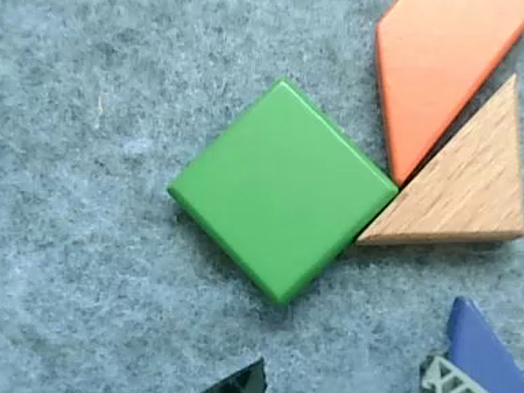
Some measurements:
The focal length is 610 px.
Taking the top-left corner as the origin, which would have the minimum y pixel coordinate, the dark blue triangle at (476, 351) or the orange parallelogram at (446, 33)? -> the orange parallelogram
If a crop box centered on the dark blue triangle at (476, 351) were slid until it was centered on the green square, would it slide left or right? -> left
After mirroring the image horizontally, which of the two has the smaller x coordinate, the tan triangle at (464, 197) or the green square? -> the tan triangle
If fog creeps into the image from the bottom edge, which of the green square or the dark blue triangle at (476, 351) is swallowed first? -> the dark blue triangle
